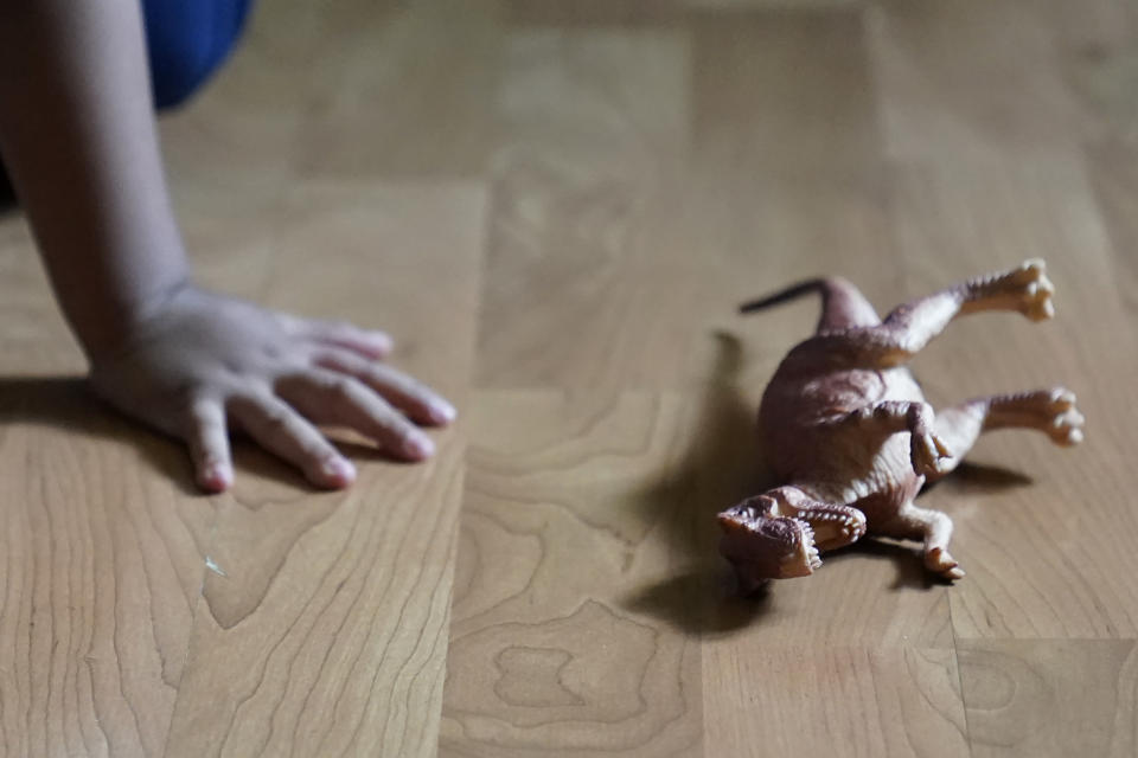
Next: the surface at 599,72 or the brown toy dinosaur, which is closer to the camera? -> the brown toy dinosaur
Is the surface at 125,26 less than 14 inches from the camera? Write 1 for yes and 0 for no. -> 0
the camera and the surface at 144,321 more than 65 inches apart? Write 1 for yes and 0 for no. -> 0
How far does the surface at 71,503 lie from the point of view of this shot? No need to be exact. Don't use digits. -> twenty-six inches
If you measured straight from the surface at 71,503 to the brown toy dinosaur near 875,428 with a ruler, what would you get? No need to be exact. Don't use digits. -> ten inches
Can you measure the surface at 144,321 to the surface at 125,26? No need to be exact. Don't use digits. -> four inches
